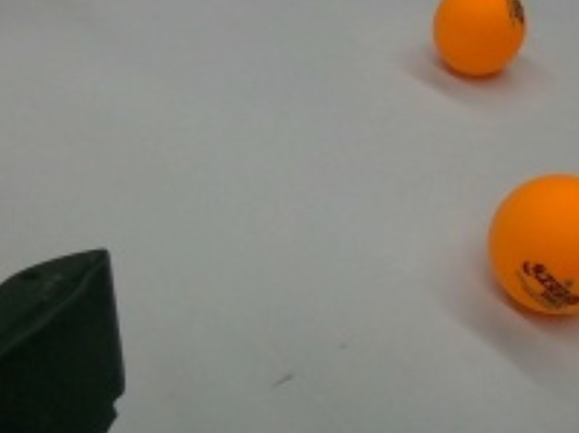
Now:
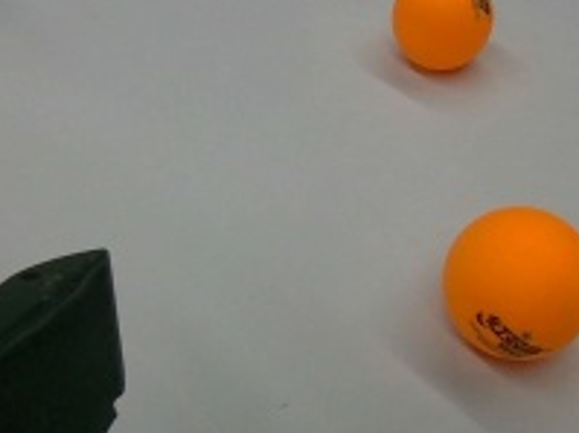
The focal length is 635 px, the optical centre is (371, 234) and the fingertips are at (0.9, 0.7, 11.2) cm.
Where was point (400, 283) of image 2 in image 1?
[444, 249]
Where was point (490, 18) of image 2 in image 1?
[523, 28]
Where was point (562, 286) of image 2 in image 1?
out of view
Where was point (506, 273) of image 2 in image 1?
[549, 228]
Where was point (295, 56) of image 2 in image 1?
[342, 58]
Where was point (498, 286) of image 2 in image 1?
[543, 239]
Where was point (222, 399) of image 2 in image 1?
[285, 338]
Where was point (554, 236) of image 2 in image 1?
out of view
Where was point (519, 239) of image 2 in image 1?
[561, 200]
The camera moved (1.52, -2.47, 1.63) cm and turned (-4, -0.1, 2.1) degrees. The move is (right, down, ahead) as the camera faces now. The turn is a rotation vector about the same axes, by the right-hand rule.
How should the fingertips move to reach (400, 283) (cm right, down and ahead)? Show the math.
Match in image 1: (444, 249)
Lens distortion: small
With the camera's turn undone = (444, 249) rotated by (4, 0.1, -2.1) degrees = (445, 202)
Shift in y = 202 - 283 = -81 px
Pixels from centre = 202 - 234 = -32 px
Depth = (focal length * move down - pixels from centre * move ahead) / shift = (635 * (-2.47) - (-32) * 1.63) / (-81) = (-1568.45 - (-52.16)) / (-81) = -1516.29 / (-81) = 18.7 cm
Right of the camera = (x - centre x) * depth / focal length = (400 - 371) * 18.7 / 635 = 0.9 cm
Down from the camera = (y - centre y) * depth / focal length = (283 - 234) * 18.7 / 635 = 1.4 cm
Offset = (right, down, depth) - fingertips = (0.9, 1.4, 18.7) - (0.9, 0.7, 11.2) = (0.0, 0.7, 7.5) cm
Is that point where the fingertips would close? no
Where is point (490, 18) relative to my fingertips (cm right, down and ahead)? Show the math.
Match in image 1: (523, 28)
Lens distortion: small
With the camera's turn undone = (523, 28) rotated by (4, 0.1, -2.1) degrees = (519, -28)
Shift in y = -28 - 18 = -46 px
Pixels from centre = -28 - 234 = -262 px
Depth = (focal length * move down - pixels from centre * move ahead) / shift = (635 * (-2.47) - (-262) * 1.63) / (-46) = (-1568.45 - (-427.06)) / (-46) = -1141.39 / (-46) = 24.8 cm
Right of the camera = (x - centre x) * depth / focal length = (490 - 371) * 24.8 / 635 = 4.6 cm
Down from the camera = (y - centre y) * depth / focal length = (18 - 234) * 24.8 / 635 = -8.4 cm
Offset = (right, down, depth) - fingertips = (4.6, -8.4, 24.8) - (0.9, 0.7, 11.2) = (3.7, -9.1, 13.6) cm
Is that point where the fingertips would close? no
